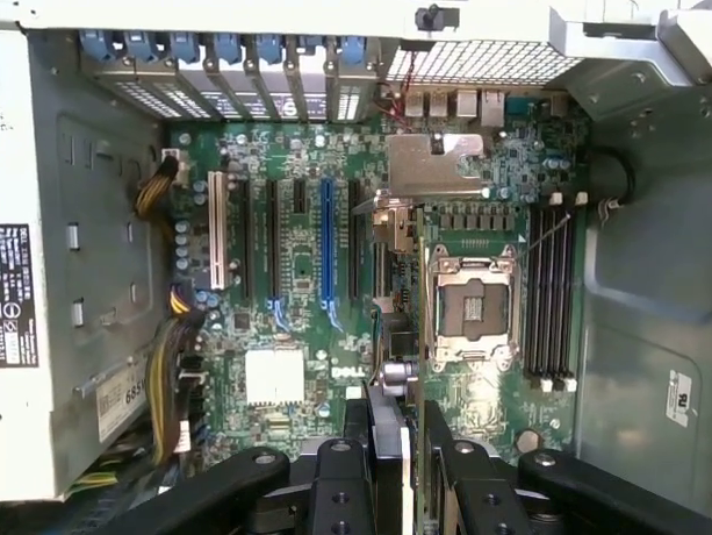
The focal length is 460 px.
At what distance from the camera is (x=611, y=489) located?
92 millimetres

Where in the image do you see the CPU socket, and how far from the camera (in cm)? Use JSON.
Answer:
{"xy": [469, 307], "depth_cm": 36.2}

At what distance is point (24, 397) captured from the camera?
209 millimetres

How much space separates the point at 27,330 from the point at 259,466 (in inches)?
6.50

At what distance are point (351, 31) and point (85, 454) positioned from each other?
24.8cm

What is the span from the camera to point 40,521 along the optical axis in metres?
0.275

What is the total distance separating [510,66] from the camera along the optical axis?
0.276 m

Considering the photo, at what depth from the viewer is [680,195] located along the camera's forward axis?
0.267 metres

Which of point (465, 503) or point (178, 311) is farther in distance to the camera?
point (178, 311)

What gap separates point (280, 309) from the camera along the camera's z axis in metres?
0.353

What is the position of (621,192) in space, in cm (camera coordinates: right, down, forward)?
(18.9, -5.3, 32.3)

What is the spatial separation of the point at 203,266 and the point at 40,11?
19.0 centimetres

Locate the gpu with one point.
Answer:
(401, 337)

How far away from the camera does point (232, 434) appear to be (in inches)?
14.36

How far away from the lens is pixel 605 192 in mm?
341

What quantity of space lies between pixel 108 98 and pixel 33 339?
0.139 metres

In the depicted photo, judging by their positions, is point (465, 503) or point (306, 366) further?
point (306, 366)

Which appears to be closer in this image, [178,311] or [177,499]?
[177,499]

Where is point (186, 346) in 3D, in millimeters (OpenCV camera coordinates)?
(-124, 57, 335)
